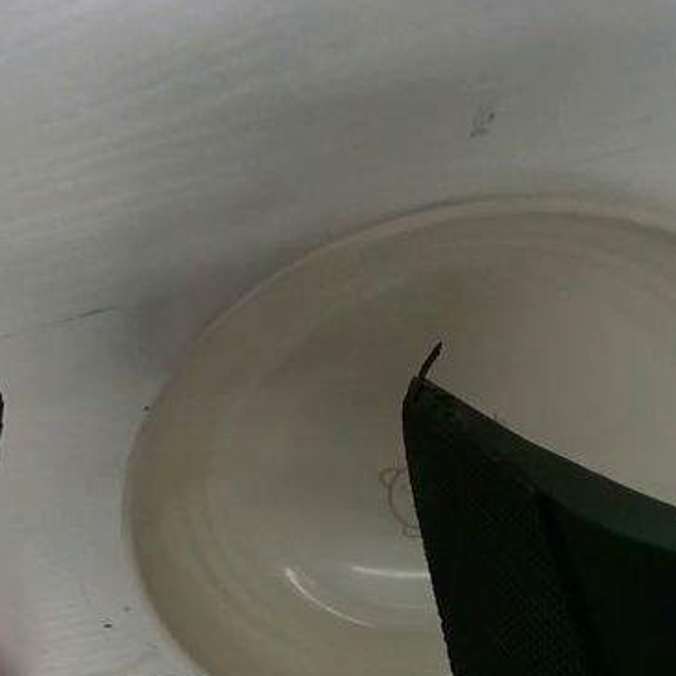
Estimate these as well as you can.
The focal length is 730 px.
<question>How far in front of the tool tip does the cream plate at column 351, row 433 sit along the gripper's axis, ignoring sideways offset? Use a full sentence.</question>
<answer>The forward offset of the cream plate at column 351, row 433 from the gripper's fingertips along the gripper's pointing direction is 0.028 m.</answer>
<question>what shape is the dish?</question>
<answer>it's round with a curved rim.</answer>
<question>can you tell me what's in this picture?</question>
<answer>a dark gripper finger reaches over a cream dish with a little line drawing in it, on a scuffed white surface.</answer>
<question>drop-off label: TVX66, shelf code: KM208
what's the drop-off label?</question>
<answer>the drop-off label is TVX66.</answer>
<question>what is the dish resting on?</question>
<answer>a white, scuffed surface</answer>
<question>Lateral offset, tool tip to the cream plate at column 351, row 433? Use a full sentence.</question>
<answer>The sideways correction needed to align the end effector with the cream plate at column 351, row 433 is 0.042 m to the right.</answer>
